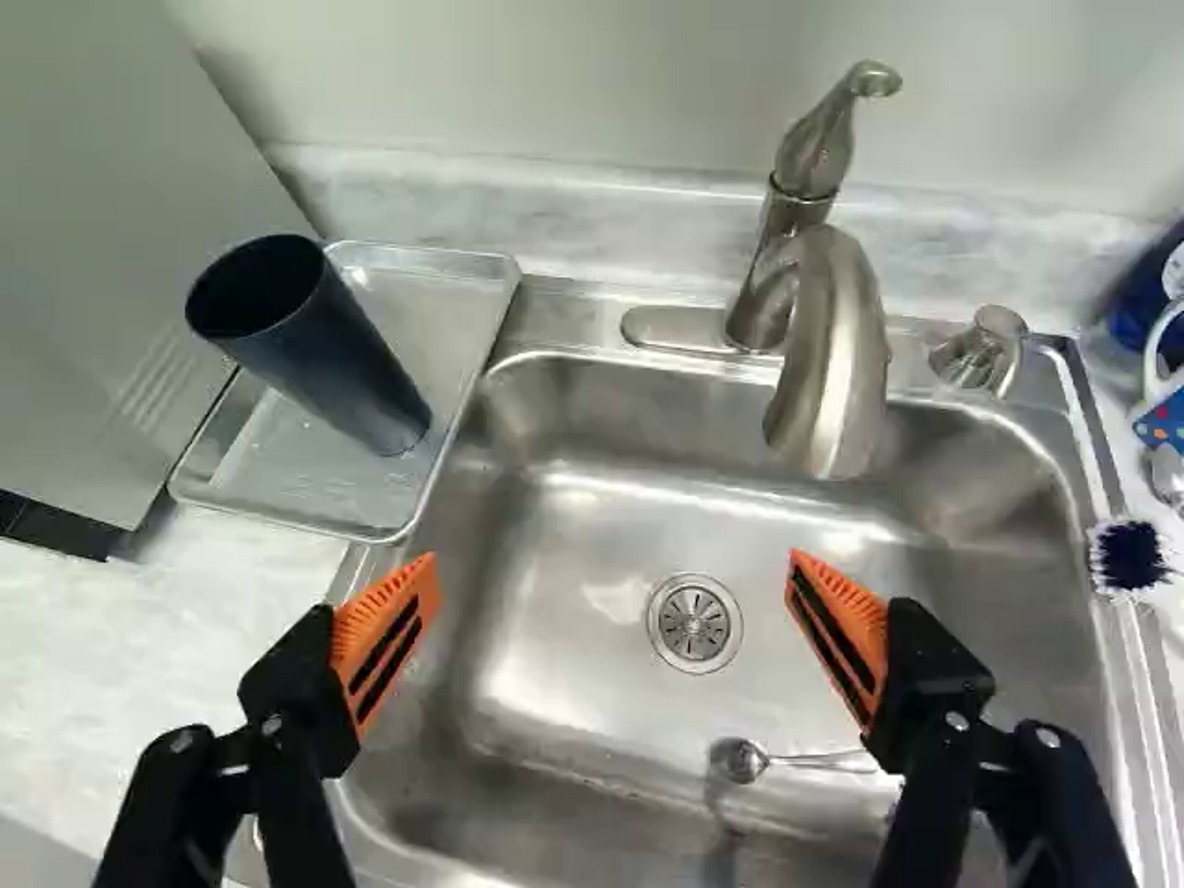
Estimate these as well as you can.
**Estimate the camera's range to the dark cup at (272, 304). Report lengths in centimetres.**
About 30.8 centimetres

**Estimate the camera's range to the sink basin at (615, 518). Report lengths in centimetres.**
About 58.1 centimetres

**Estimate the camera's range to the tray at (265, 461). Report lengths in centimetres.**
About 40.7 centimetres

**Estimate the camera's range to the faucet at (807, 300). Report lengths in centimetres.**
About 20.5 centimetres

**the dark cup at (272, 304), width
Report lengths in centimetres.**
About 8.0 centimetres

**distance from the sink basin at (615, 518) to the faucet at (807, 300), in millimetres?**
About 414 millimetres

